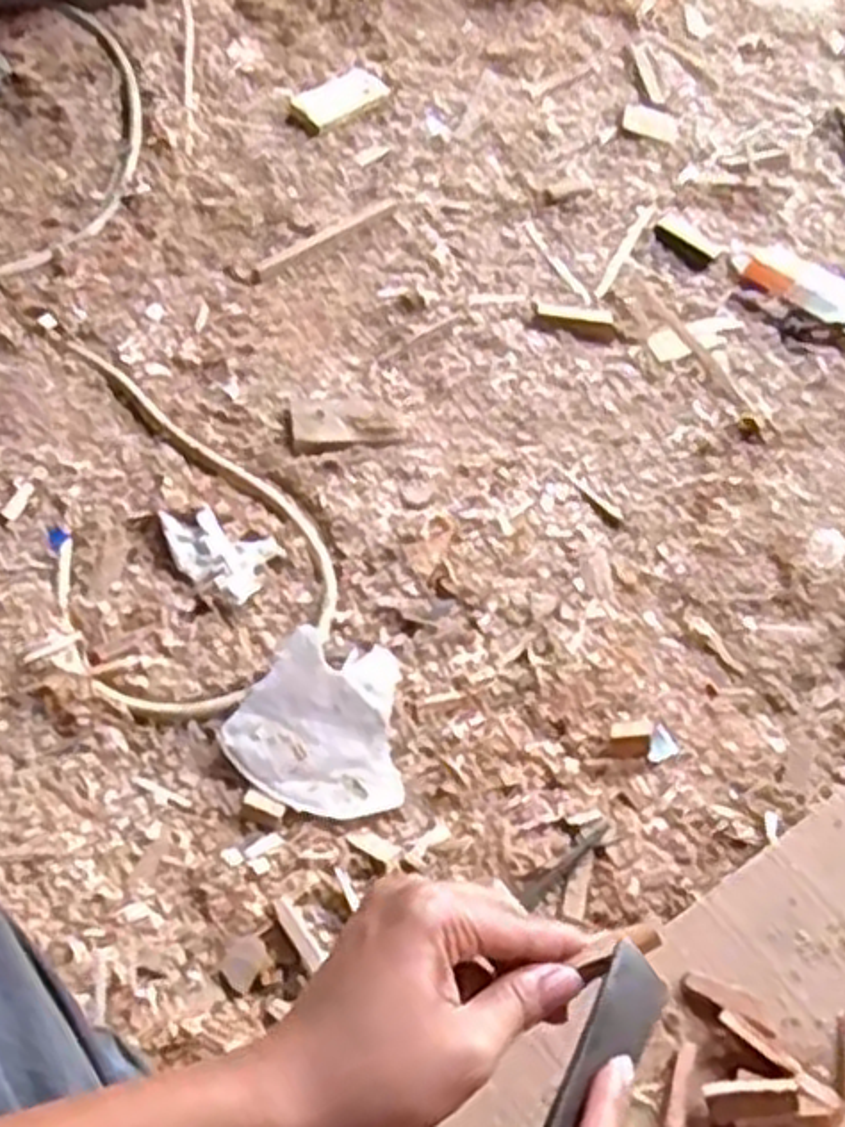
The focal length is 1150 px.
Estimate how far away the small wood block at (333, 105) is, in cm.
118.0
